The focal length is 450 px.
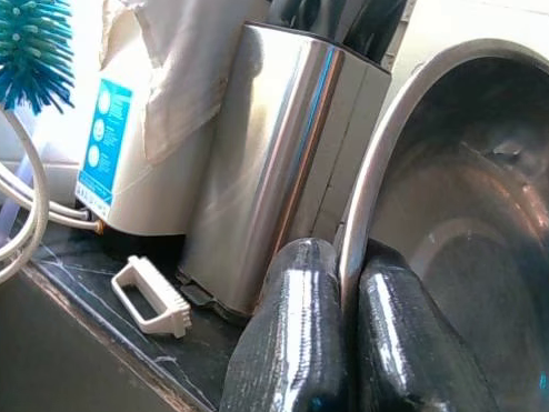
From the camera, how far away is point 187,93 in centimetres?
36.5

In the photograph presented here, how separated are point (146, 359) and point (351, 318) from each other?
0.25 m

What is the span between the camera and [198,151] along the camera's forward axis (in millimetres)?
389

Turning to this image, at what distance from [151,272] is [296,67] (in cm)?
19.3

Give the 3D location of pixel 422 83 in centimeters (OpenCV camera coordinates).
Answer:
(3.4, -2.8, 10.0)

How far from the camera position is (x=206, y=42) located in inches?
14.34

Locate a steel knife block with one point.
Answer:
(276, 173)

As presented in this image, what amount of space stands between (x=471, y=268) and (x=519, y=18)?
47.6 centimetres

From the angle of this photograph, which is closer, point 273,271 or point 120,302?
point 273,271

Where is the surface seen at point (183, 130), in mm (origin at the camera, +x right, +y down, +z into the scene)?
(-75, -62, 373)

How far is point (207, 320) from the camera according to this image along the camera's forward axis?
13.88 inches

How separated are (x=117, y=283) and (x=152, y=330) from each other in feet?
0.20

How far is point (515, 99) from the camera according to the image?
15.4 cm

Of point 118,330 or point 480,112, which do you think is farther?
point 118,330

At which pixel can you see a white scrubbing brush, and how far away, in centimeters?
(151, 299), 33.3 centimeters

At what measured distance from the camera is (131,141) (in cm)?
37.3

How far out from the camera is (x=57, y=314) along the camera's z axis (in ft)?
1.08

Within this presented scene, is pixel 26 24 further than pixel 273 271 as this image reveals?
Yes

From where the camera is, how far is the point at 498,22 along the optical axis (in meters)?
0.52
